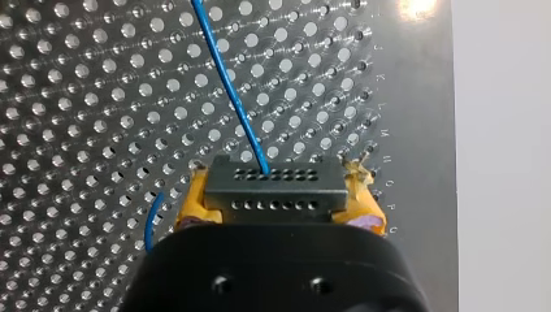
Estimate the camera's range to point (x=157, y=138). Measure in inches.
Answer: About 11.3 in
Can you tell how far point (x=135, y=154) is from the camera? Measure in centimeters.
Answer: About 29.1 cm
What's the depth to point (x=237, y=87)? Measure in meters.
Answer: About 0.273 m
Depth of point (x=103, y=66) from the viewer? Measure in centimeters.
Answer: About 27.0 cm
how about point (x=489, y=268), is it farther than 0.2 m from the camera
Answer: Yes
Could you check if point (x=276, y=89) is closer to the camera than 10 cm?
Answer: No
